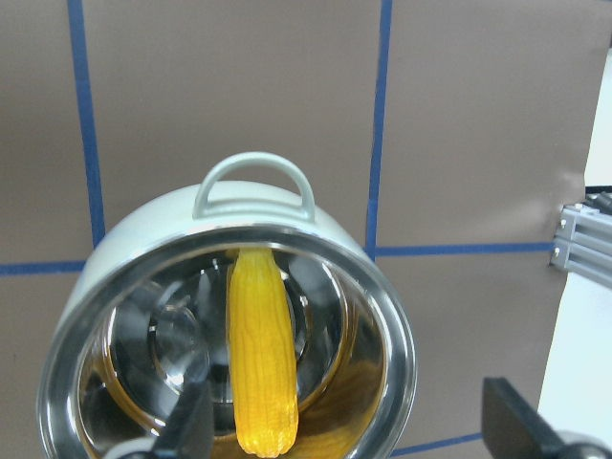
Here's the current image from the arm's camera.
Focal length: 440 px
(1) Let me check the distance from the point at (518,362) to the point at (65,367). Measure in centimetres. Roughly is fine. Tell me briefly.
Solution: From the point at (518,362) to the point at (65,367) it is 46 cm.
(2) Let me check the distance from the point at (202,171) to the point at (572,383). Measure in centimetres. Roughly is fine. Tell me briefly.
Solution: From the point at (202,171) to the point at (572,383) it is 50 cm.
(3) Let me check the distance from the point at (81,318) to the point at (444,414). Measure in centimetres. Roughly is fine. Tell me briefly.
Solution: From the point at (81,318) to the point at (444,414) it is 41 cm.
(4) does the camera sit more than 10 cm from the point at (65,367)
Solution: Yes.
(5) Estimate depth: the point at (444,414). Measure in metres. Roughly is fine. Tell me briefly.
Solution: The range from the camera to the point at (444,414) is 0.49 m.
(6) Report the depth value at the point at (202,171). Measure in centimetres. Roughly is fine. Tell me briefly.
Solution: The point at (202,171) is at a depth of 36 cm.
